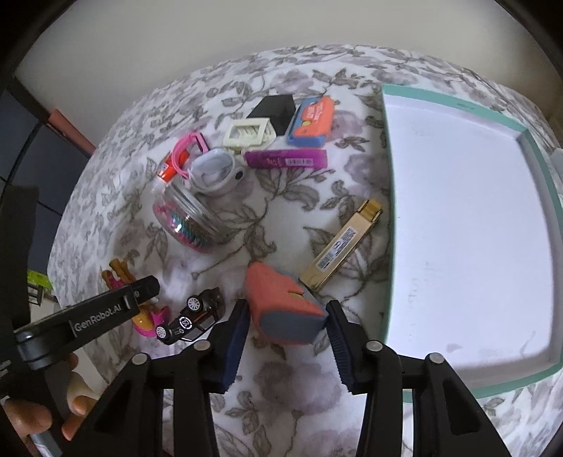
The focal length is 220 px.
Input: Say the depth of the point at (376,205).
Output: 15.0 cm
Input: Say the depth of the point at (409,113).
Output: 18.7 cm
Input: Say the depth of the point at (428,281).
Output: 13.7 cm
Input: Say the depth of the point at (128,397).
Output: 4.6 cm
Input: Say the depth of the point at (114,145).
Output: 41.0 cm
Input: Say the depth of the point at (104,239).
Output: 26.8 cm
